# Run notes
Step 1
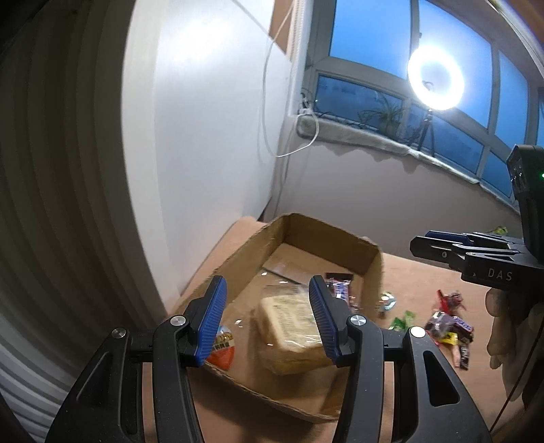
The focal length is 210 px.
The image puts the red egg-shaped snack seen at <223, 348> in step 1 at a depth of 174 millimeters.
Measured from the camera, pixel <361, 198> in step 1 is 740 millimeters away.
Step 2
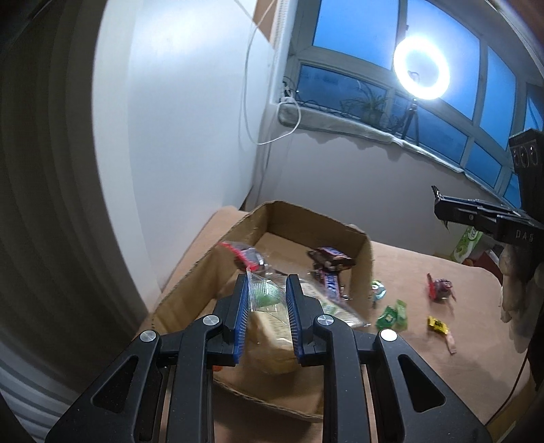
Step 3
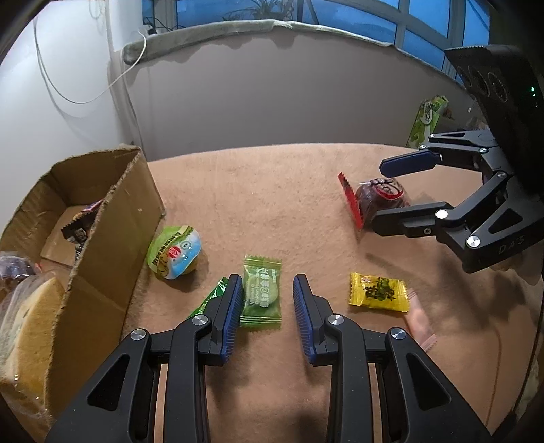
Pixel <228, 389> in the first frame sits 158 millimeters from the camera.
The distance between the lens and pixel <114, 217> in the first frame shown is 151 millimeters.
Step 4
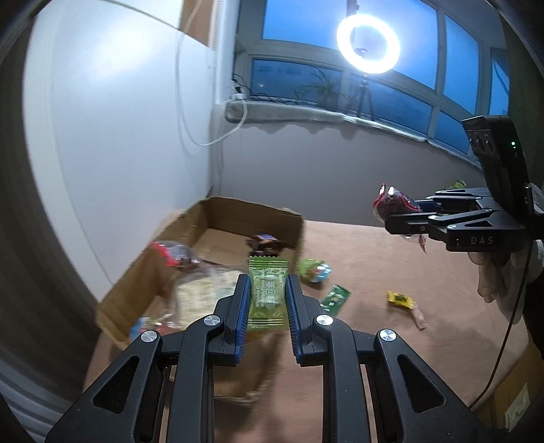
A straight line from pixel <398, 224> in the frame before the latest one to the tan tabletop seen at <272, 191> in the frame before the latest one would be 111 millimeters long.
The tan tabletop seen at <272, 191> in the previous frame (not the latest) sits 187 millimeters from the camera.
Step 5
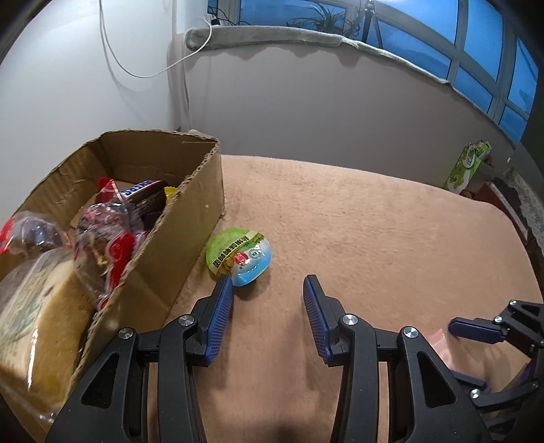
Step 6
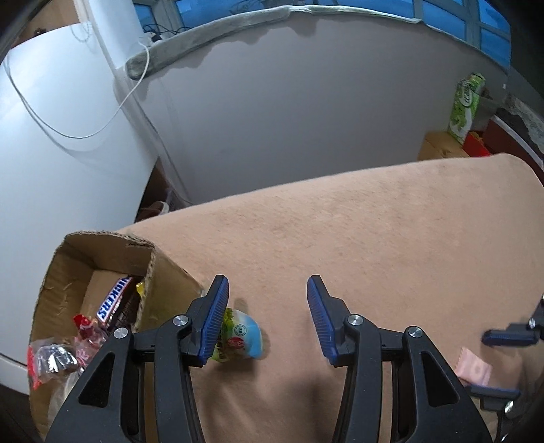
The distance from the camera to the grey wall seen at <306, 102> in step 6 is 498 millimeters.
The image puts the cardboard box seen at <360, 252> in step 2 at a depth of 294 millimeters.
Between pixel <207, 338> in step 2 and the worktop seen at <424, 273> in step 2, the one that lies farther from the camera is the worktop seen at <424, 273> in step 2.
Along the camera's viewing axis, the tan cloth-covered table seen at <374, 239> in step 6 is 147 millimeters out.
